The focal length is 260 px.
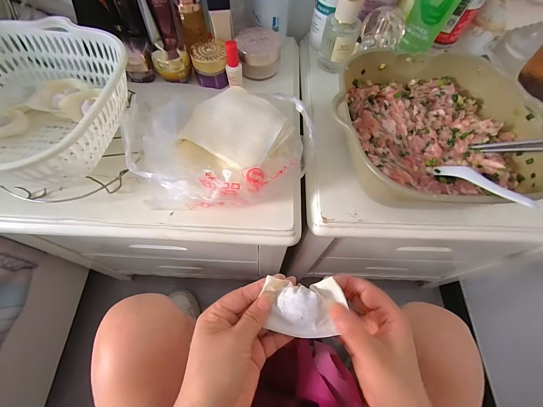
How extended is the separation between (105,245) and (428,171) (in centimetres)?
58.7

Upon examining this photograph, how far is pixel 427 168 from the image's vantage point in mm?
300

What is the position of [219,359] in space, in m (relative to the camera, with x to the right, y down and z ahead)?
(-0.040, 0.120, 0.201)

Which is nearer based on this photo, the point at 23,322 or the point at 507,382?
the point at 23,322

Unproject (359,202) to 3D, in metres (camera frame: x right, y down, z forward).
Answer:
(0.109, -0.001, 0.324)

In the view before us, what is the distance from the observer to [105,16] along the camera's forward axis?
376 millimetres

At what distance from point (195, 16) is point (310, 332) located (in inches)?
17.37

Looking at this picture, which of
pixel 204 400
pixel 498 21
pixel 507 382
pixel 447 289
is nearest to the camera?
pixel 204 400

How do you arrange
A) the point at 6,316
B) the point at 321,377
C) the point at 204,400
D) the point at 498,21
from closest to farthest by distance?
the point at 204,400
the point at 321,377
the point at 498,21
the point at 6,316

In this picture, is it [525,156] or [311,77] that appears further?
[311,77]

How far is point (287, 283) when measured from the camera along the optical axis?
0.263 metres

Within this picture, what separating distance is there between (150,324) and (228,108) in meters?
0.249

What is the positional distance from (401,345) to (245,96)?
0.301m

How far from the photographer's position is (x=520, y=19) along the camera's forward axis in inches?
14.58

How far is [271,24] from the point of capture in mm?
412

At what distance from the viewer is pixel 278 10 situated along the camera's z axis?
40.2cm

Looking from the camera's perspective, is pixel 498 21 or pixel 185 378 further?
pixel 498 21

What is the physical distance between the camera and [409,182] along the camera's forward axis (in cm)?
28.0

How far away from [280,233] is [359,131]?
15.9cm

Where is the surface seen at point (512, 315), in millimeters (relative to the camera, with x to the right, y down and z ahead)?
(519, 242, 564)

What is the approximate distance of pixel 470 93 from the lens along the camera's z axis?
0.359 m

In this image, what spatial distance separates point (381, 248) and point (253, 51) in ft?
1.763

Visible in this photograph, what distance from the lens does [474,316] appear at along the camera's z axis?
650 millimetres
